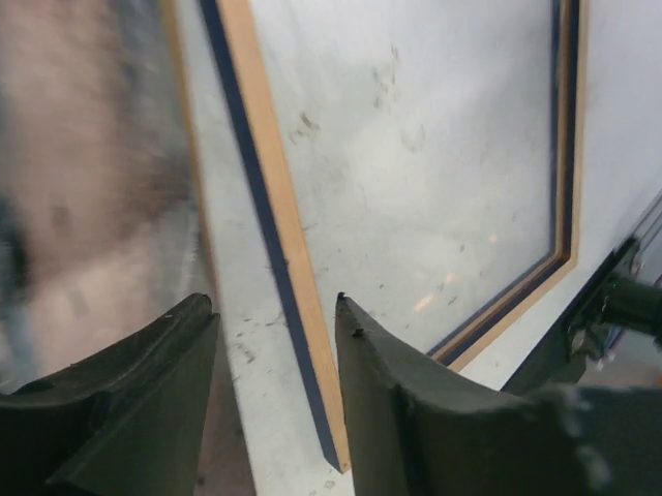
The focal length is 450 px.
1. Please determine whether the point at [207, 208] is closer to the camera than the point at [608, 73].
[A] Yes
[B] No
A
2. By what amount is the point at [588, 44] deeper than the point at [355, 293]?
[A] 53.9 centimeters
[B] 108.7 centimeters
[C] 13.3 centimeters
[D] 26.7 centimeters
C
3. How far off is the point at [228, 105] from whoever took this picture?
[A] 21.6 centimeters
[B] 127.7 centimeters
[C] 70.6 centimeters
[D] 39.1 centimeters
A
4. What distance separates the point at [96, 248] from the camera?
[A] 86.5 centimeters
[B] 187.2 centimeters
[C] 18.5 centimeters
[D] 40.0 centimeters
C
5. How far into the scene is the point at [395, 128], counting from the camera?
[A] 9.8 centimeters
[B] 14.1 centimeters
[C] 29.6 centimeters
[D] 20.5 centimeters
C
